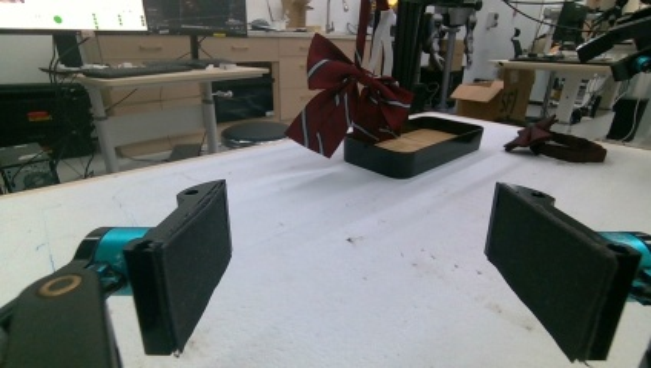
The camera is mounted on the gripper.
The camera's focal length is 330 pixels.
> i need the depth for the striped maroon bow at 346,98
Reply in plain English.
Roughly 1.1 ft.
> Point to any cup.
I can't tell, because I don't see any cup.
